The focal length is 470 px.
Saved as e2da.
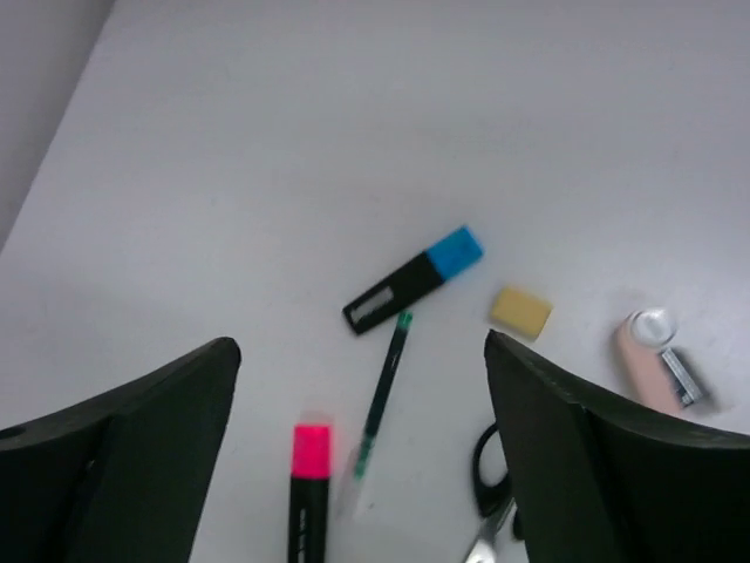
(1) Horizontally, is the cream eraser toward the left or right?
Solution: Right
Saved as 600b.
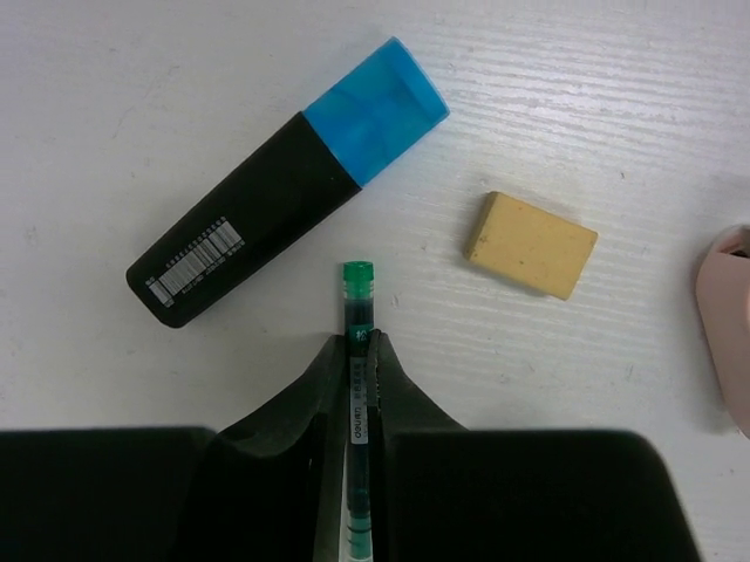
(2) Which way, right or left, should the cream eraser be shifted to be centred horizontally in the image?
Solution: Left
